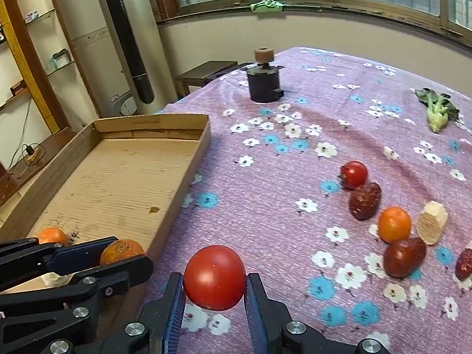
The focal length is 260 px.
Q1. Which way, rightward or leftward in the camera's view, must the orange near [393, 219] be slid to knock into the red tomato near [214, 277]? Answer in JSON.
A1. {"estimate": "leftward"}

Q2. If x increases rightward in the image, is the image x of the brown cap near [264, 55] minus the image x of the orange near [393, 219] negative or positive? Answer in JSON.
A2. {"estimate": "negative"}

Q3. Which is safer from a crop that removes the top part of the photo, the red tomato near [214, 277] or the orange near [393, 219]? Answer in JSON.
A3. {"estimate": "the red tomato"}

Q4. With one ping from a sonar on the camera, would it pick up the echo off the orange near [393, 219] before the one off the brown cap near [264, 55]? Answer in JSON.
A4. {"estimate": "yes"}

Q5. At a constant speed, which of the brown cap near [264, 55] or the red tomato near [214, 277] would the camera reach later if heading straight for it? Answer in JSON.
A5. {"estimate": "the brown cap"}

